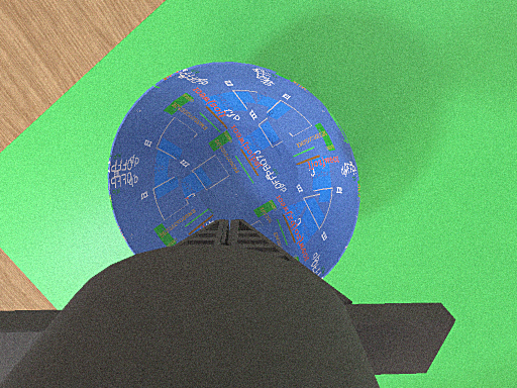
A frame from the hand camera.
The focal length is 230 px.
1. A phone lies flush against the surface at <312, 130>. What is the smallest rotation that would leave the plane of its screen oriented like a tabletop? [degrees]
63 deg
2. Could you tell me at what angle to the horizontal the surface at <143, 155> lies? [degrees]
73 deg
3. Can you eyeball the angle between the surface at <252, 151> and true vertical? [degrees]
90 deg
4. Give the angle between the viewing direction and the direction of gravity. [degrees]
17 deg
